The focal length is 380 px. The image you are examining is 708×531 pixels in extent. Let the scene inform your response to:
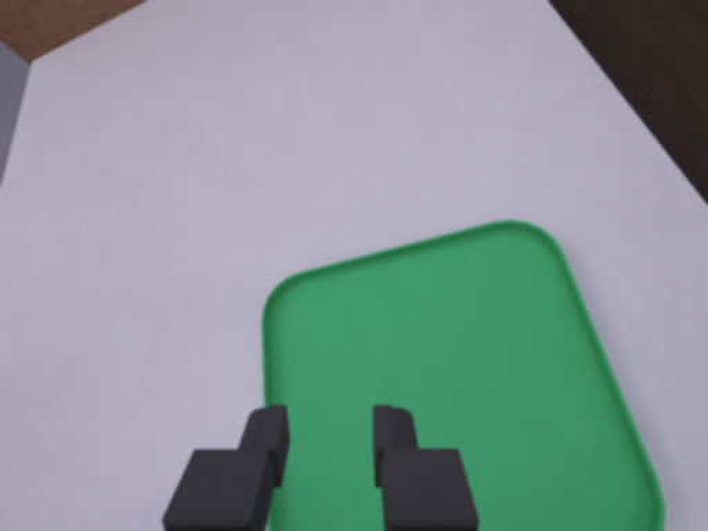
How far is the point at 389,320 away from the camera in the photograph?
39.9 centimetres

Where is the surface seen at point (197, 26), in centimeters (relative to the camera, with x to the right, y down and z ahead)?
(-30.1, -45.8, 73.7)

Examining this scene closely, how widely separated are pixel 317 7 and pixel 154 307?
0.548 meters

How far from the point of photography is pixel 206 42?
0.707 meters

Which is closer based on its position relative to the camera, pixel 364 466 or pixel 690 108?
pixel 364 466

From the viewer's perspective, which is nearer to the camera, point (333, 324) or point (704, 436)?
point (704, 436)

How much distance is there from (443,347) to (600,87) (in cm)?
34.4

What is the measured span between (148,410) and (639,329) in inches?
20.19

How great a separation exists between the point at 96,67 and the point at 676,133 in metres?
1.107

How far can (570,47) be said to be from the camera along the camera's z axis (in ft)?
1.524

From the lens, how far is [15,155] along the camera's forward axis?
756mm

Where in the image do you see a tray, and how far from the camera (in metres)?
(465,382), 0.355 metres

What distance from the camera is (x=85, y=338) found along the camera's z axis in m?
0.520

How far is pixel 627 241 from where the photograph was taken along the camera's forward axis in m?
0.363

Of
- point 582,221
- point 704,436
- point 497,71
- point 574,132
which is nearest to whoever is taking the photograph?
point 704,436

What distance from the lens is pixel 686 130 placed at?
62.9 centimetres

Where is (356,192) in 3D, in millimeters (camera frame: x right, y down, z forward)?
(3, -90, 477)

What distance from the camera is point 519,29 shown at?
49.9 cm
